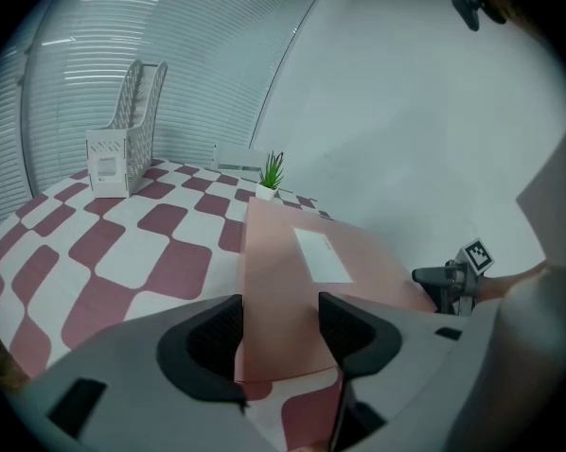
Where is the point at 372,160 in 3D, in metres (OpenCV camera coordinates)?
(0.462, -0.341, 0.635)

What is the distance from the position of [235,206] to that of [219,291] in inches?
8.26

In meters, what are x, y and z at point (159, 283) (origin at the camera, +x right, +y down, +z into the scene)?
(-0.137, 0.064, 0.123)

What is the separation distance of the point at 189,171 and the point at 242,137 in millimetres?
453

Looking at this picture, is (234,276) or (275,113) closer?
(234,276)

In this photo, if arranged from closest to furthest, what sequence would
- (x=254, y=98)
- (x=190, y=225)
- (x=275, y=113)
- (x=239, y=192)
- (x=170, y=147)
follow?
(x=190, y=225) → (x=239, y=192) → (x=170, y=147) → (x=254, y=98) → (x=275, y=113)

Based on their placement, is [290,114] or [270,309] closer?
[270,309]

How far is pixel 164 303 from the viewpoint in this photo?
110 mm

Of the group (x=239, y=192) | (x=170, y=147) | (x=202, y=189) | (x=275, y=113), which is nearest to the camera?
(x=202, y=189)

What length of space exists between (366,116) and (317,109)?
317 mm

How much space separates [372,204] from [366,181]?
0.128 m

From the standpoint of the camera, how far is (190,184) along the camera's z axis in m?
0.322

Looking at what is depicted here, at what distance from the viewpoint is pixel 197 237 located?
200mm

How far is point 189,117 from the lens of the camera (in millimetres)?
464

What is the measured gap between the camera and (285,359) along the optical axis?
73mm

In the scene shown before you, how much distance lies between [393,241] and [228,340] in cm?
82.0

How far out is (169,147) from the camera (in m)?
0.480

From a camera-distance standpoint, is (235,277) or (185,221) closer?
(235,277)

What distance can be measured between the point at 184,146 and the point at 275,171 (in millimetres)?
507

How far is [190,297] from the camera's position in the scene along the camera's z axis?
0.424 feet

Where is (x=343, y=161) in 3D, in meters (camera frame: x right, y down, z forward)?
(0.339, -0.366, 0.735)

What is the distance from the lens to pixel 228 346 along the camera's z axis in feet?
0.213

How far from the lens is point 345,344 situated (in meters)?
0.060
